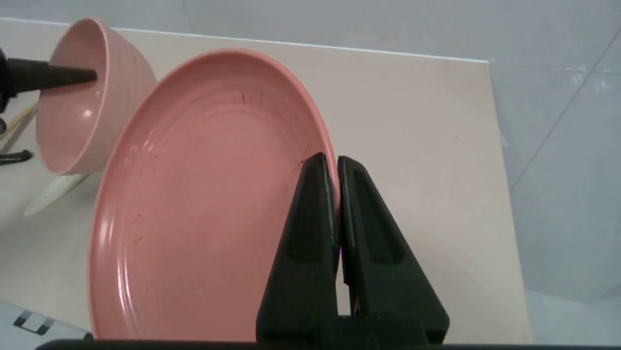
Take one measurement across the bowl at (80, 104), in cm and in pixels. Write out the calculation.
Physical size ~ 15.1 cm
Opposite edges: (43, 162), (124, 38)
Apparent size = sqrt((124 - 43)**2 + (162 - 38)**2) = 148 px
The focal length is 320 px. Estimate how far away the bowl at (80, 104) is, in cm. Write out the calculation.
Depth = focal length * physical size / apparent size = 320 * 15.1 / 148 = 32.6 cm
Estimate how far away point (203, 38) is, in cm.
72.3
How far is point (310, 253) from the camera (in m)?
0.08
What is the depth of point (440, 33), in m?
0.58
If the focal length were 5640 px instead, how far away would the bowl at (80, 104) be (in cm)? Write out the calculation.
Depth = focal length * physical size / apparent size = 5640 * 15.1 / 148 = 575.4 cm
